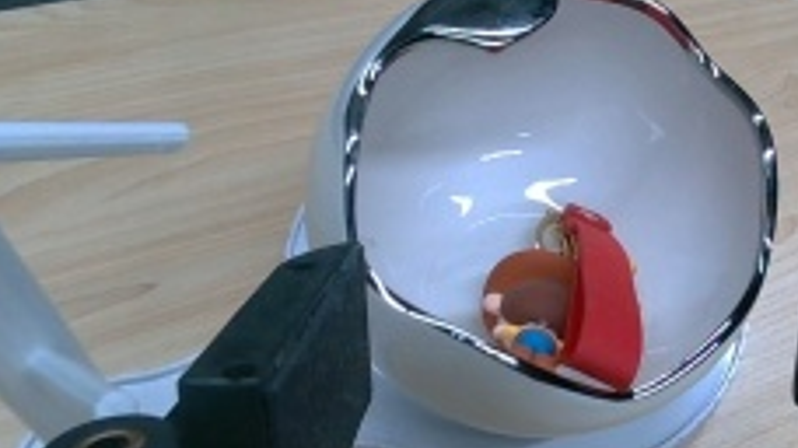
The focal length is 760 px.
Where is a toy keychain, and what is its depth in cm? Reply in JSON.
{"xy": [558, 302], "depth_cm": 21.4}
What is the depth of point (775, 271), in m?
0.31
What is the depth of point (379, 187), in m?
0.25
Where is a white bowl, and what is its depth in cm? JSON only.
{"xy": [533, 99], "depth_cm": 25.4}
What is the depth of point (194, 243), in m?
0.28
